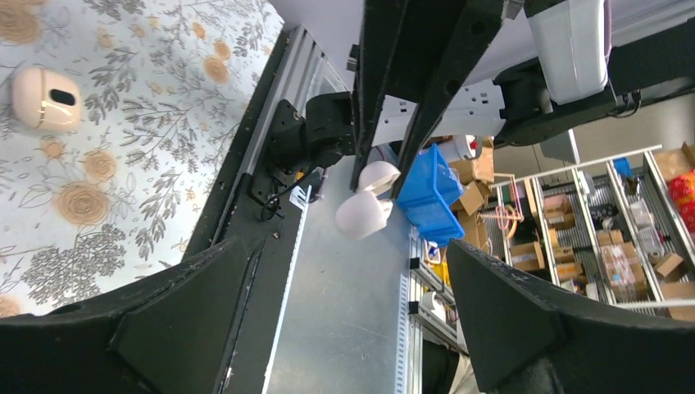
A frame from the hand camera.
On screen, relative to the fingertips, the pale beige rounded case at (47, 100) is higher.
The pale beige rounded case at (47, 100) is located 12.2 inches from the end effector's fingertips.
